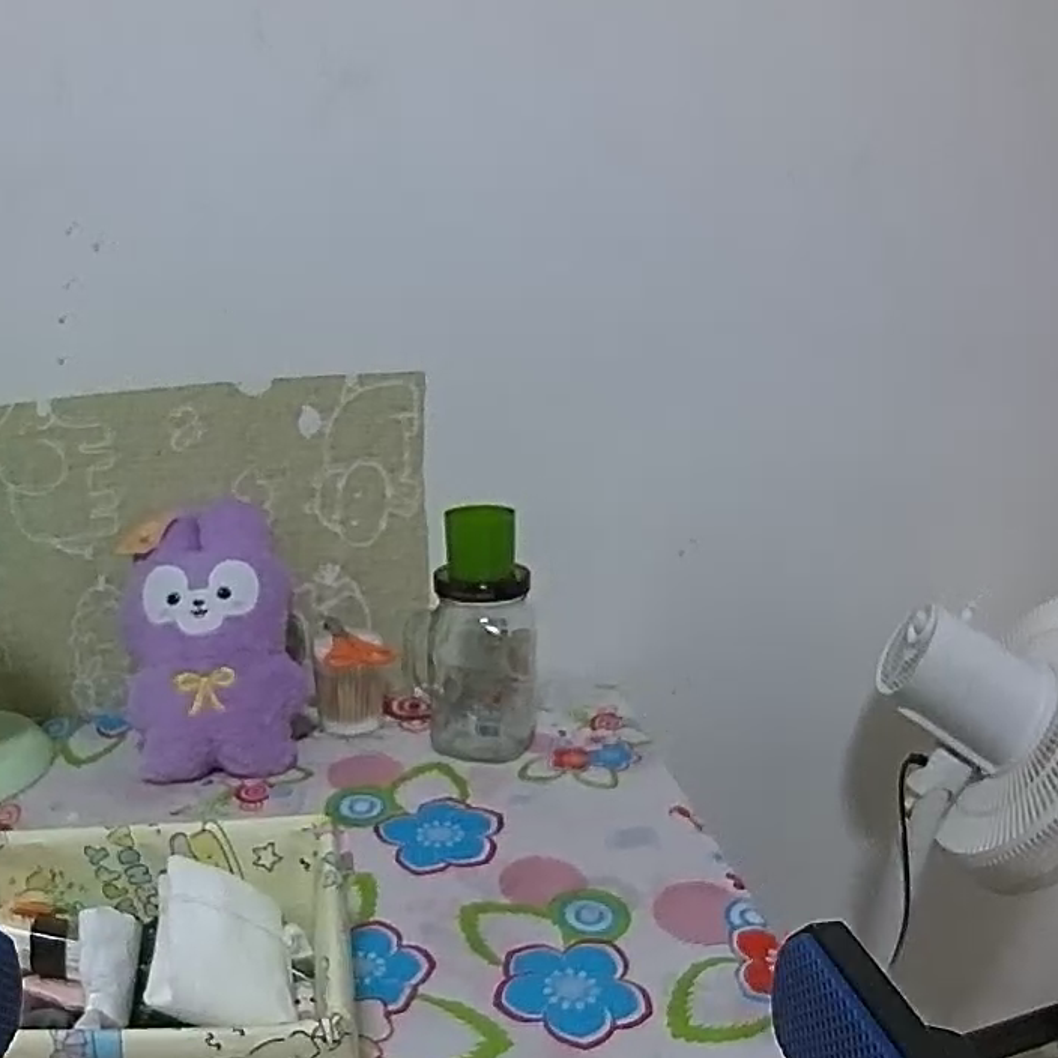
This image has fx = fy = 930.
[request] Suppose something hits the purple plush toy on the side opposite the white fan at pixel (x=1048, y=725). Does the purple plush toy move left or right in the image?
[reply] right
[request] If this image were rotated a full 360 degrees, on which side of the green lid would the white fan be, right or left?
[reply] right
[request] If the green lid and the purple plush toy were accidentally swapped, on which side of the purple plush toy would the green lid then be, right or left?
[reply] left
